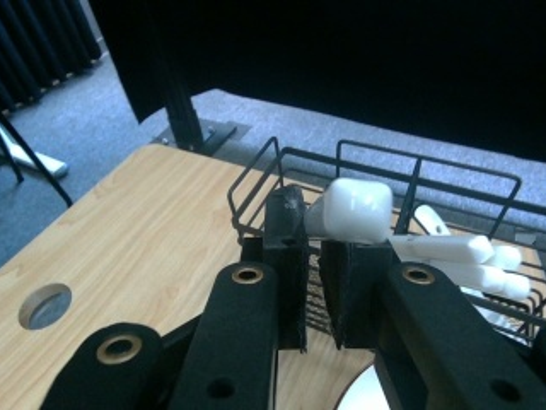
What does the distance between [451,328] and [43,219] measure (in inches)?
60.00

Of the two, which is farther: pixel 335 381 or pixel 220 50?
pixel 220 50

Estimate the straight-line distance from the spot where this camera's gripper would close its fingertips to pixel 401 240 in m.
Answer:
0.05

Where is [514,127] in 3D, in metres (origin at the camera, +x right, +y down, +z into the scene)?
(0.668, -0.215, 1.013)

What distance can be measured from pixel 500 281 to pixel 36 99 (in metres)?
2.32

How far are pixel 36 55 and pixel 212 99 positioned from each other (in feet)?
3.15

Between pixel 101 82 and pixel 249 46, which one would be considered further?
pixel 101 82

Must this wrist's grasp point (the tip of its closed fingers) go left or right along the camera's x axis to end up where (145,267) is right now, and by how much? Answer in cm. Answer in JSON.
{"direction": "left", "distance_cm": 14.0}

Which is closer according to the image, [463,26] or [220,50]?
[463,26]

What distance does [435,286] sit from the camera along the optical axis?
2.74 inches

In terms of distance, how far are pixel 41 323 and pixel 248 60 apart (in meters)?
1.15

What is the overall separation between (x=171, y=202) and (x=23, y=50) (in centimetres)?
195.3

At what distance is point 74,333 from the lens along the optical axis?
1.094 ft

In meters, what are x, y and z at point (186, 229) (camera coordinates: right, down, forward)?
(-0.094, 0.027, 0.408)

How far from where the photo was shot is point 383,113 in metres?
1.18

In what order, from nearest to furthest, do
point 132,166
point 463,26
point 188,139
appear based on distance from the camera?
point 132,166 → point 463,26 → point 188,139

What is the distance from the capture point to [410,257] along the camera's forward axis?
0.13 meters

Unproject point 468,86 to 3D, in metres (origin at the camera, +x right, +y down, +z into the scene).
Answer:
(0.531, -0.322, 0.997)

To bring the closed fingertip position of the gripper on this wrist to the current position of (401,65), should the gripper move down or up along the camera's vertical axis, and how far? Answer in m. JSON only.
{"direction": "up", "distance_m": 0.404}

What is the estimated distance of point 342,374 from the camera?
28.7cm

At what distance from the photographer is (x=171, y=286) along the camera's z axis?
35.9 centimetres

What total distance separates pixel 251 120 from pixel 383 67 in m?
0.69

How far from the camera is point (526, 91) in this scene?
0.94 meters

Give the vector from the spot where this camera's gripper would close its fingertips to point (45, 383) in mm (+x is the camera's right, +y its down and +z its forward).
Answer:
(-199, 140, 192)

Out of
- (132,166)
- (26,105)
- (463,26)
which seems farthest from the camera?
(26,105)

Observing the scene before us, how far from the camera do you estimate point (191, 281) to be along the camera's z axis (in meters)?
0.36

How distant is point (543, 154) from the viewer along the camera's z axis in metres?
1.03
